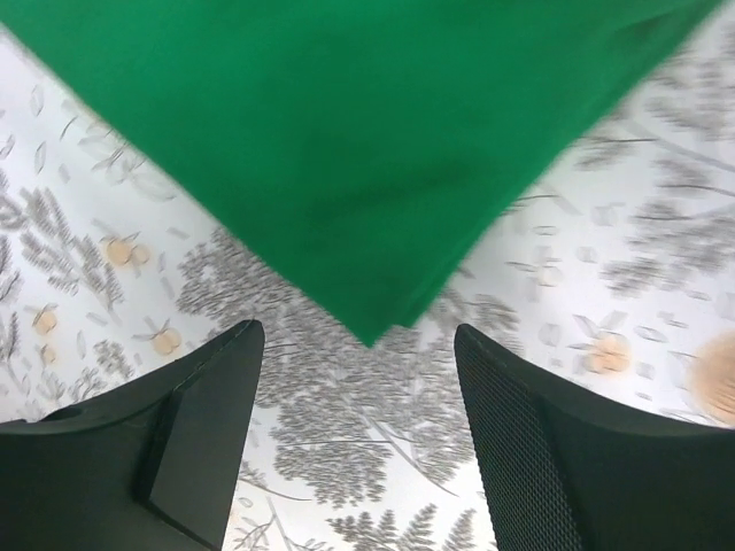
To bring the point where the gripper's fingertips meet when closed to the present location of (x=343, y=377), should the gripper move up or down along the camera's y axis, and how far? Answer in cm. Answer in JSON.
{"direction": "down", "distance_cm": 2.5}

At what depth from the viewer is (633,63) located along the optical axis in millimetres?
150

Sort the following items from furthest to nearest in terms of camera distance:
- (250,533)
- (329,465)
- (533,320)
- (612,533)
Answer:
1. (250,533)
2. (329,465)
3. (533,320)
4. (612,533)

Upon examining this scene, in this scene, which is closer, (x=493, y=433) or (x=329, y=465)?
(x=493, y=433)

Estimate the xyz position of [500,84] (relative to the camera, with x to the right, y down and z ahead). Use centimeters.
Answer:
(5.0, -6.9, 15.8)

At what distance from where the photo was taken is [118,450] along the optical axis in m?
0.06

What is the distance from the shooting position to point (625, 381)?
6.96 inches

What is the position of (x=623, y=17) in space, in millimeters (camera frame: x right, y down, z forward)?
(87, -86, 146)

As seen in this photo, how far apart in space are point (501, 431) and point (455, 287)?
8.8 cm

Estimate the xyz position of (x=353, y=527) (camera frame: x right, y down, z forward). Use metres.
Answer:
(-0.003, 0.122, 0.220)

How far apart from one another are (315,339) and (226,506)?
9.1 centimetres

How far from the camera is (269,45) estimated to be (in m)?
0.17

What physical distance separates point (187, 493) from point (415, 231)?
123 millimetres

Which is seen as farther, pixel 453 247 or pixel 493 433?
pixel 453 247

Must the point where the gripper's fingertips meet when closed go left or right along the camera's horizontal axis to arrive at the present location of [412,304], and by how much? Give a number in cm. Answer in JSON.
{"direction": "right", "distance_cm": 2.4}

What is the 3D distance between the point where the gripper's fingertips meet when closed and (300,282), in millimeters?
54

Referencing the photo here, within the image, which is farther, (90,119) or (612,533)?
(90,119)

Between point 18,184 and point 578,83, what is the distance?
24.5 centimetres

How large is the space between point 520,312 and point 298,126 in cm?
11.5

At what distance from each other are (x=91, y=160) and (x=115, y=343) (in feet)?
0.29

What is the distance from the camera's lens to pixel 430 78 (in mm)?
162

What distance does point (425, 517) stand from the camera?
21.0cm

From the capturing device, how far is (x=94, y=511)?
0.202ft

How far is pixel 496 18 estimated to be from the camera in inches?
6.00

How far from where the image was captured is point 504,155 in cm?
16.5

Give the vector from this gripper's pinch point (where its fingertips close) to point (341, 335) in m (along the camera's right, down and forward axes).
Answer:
(-0.006, 0.006, 0.047)

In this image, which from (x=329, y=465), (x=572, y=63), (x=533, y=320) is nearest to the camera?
(x=572, y=63)
